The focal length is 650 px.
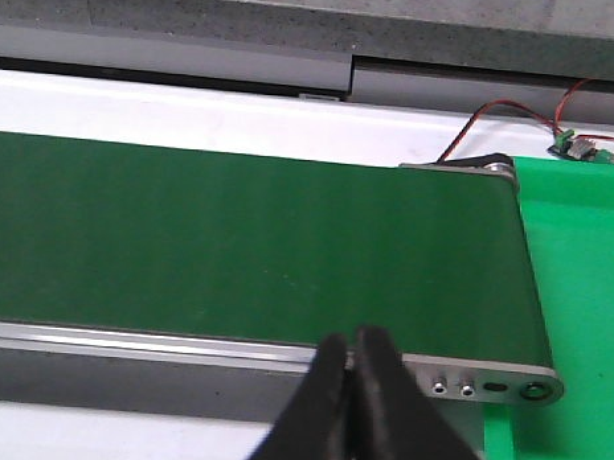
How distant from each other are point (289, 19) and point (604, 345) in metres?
0.346

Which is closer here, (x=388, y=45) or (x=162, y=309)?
(x=162, y=309)

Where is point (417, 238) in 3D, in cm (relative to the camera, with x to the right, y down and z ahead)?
(6.4, 0.5, 37.0)

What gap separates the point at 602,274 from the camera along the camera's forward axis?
0.437 metres

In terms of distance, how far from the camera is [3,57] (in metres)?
0.612

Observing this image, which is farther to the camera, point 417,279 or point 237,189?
point 237,189

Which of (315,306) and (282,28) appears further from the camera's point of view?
(282,28)

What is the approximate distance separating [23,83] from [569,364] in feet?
1.657

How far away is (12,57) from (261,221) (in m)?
0.366

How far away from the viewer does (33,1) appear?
1.818 ft

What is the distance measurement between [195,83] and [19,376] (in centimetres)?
32.3

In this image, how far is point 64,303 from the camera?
33.3cm

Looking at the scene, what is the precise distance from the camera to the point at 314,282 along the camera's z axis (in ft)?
1.139

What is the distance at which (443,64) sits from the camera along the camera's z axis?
540mm

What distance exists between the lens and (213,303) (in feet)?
1.102

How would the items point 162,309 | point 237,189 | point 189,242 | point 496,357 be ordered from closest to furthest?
point 496,357 < point 162,309 < point 189,242 < point 237,189

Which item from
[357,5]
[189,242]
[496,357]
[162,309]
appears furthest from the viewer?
[357,5]

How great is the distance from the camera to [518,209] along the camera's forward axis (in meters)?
0.388

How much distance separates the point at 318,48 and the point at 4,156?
0.852 ft

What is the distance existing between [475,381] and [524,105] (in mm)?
339

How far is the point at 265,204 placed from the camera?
0.390 meters

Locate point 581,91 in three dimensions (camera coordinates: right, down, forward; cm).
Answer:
(24.2, -12.2, 55.3)

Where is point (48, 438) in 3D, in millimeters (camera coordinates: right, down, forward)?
(-133, 108, 355)
